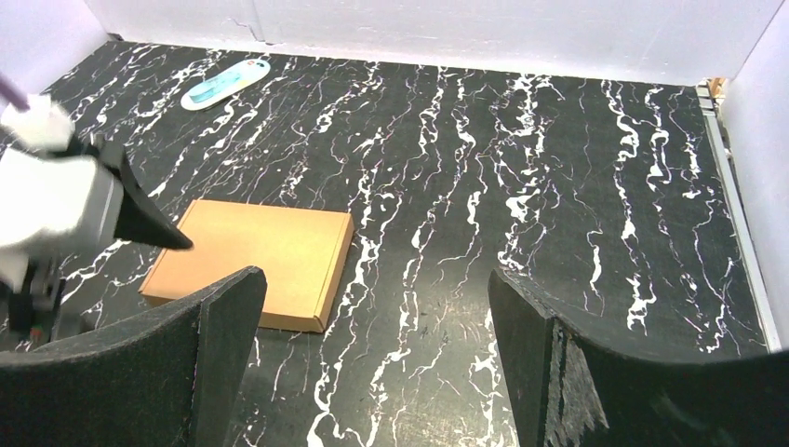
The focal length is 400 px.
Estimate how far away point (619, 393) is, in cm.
6.5
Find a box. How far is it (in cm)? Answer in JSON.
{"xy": [291, 241], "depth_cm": 44.3}
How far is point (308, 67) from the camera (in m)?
0.716
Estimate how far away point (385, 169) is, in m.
0.546
